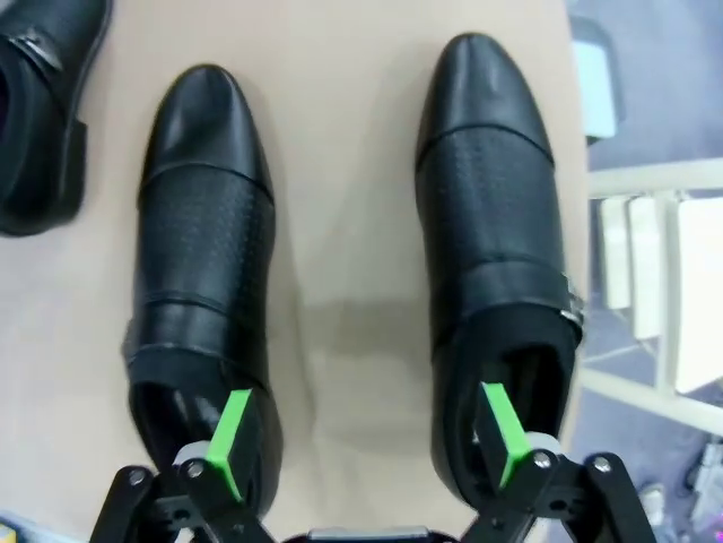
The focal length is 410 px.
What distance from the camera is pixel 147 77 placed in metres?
0.23

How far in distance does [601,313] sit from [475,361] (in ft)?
4.06

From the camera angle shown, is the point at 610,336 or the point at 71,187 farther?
the point at 610,336

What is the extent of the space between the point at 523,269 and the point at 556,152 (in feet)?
0.40

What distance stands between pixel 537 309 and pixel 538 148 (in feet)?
0.32

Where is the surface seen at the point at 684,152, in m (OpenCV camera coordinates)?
(1.112, -0.428, 1.045)

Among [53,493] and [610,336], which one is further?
[610,336]

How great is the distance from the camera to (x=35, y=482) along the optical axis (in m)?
0.29

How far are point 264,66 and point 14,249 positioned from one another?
0.25 m

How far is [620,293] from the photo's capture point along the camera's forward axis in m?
0.98

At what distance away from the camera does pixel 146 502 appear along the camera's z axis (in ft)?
0.26

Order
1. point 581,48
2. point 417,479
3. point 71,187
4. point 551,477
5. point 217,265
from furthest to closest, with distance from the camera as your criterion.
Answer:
point 581,48 → point 417,479 → point 71,187 → point 217,265 → point 551,477

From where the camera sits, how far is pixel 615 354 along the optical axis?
1.18m

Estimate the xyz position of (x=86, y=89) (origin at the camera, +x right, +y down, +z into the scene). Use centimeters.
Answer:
(-20.3, -13.9, 23.4)

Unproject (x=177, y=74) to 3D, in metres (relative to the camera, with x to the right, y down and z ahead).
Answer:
(-0.123, -0.137, 0.235)

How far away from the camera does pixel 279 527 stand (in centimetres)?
28.5

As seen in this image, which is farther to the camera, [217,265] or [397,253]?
[397,253]

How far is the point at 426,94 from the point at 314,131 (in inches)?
2.93

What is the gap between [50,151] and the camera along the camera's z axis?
201mm

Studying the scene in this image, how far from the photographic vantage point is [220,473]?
9.1cm

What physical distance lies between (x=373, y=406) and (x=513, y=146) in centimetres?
18.5

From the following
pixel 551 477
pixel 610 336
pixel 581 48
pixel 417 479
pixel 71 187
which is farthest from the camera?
pixel 610 336

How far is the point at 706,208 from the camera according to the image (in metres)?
0.46
